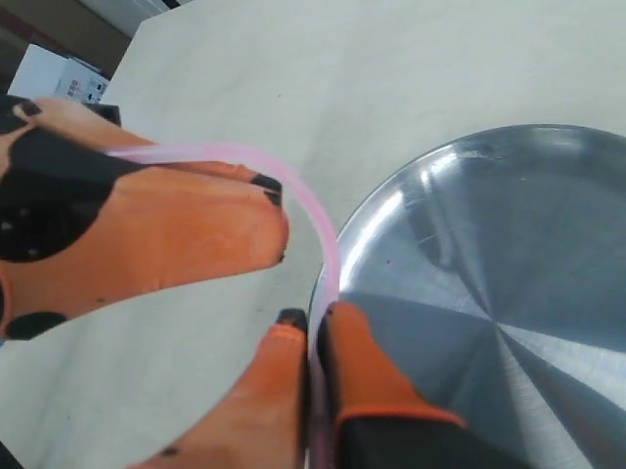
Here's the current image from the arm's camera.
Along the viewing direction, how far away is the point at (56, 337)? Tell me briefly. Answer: From the viewpoint of this photo, the point at (56, 337) is 66.8 cm away.
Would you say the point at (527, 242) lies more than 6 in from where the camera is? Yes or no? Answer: Yes.
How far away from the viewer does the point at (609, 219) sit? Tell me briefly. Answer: From the viewpoint of this photo, the point at (609, 219) is 29.4 cm away.
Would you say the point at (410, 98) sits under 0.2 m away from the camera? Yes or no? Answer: No.
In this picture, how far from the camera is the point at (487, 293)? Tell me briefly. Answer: The point at (487, 293) appears at a camera distance of 32.2 cm.
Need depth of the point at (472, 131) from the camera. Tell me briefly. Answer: The z-distance from the camera to the point at (472, 131) is 39.0 cm.
